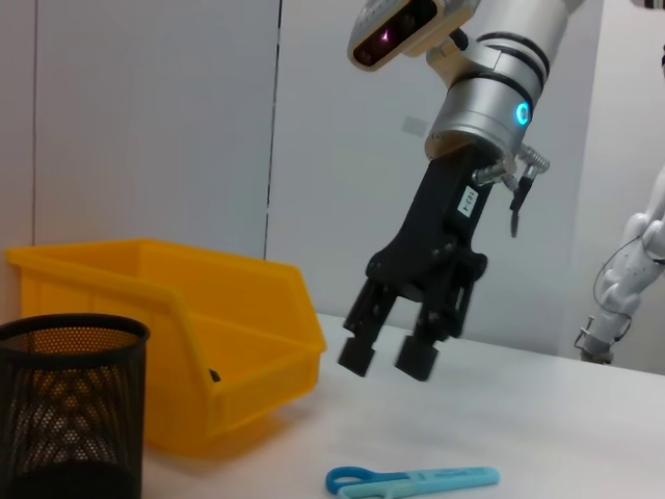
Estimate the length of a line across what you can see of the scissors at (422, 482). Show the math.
Actual size ≈ 12.3 cm
Edges: (325, 482), (498, 482)
Apparent size = 498 − 325 = 173 px
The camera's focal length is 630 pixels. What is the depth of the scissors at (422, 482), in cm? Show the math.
Depth = focal length × actual size ÷ apparent size = 630 × 12.3 ÷ 173 = 44.8 cm
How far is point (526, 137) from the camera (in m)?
0.768
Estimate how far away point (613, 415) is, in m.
0.588
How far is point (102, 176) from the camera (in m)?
0.585
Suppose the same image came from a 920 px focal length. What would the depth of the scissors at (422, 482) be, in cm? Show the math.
Depth = focal length × actual size ÷ apparent size = 920 × 12.3 ÷ 173 = 65.4 cm
